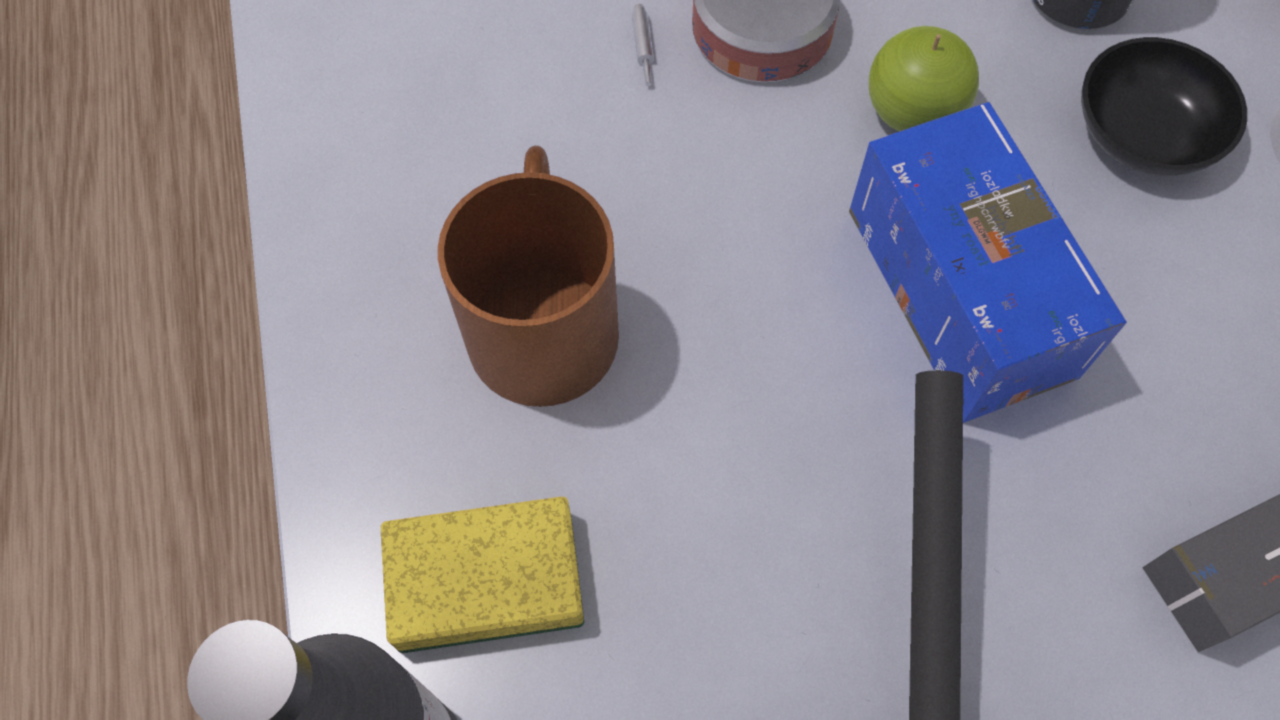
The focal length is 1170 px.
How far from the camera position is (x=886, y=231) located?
0.61m

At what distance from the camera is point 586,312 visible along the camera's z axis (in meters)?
0.53

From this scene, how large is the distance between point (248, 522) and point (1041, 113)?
1091 millimetres

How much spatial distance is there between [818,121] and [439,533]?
1.059 feet

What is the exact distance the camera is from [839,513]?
580 millimetres

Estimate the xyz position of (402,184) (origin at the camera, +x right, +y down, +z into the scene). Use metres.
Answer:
(-0.135, -0.100, 0.661)

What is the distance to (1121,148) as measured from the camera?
2.081 ft

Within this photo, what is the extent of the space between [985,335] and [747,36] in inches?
9.04

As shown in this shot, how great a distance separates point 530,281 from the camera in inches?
24.82

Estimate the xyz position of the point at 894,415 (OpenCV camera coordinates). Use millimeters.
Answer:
(131, 29, 601)

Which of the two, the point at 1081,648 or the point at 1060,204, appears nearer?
the point at 1081,648

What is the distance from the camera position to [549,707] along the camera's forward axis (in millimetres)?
542

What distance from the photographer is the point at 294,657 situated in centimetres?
32.4

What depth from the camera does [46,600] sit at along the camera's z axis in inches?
54.79

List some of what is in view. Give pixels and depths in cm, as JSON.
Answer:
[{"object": "bowl", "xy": [1163, 106], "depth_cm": 67.5}, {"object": "sponge", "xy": [480, 575], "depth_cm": 54.1}]

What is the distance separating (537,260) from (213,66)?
50.94 inches

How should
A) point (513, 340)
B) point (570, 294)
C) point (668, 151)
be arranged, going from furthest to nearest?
point (668, 151) > point (570, 294) > point (513, 340)

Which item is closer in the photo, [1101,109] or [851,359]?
[851,359]
